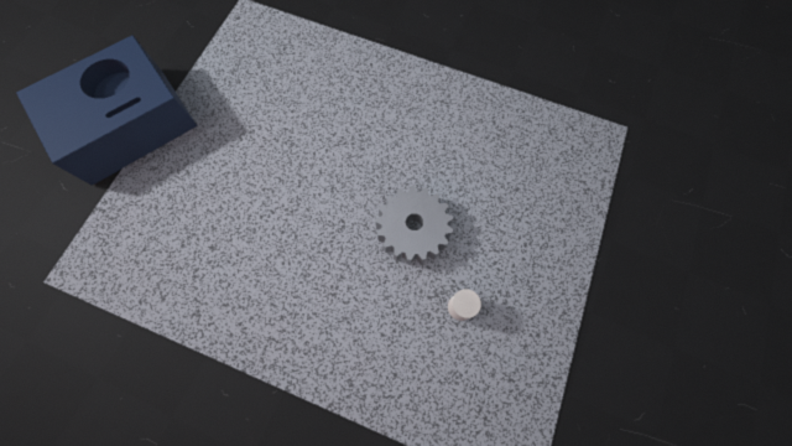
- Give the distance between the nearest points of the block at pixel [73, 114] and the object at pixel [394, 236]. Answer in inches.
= 6
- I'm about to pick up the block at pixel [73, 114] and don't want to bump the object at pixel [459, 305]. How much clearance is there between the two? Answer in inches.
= 9
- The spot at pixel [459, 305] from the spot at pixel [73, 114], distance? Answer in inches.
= 12
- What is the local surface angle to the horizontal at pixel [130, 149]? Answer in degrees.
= 90
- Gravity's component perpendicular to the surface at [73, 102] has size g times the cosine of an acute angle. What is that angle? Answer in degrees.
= 0
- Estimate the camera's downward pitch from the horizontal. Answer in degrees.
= 72
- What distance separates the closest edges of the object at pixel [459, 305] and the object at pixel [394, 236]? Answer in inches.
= 1
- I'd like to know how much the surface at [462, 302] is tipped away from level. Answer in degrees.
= 0
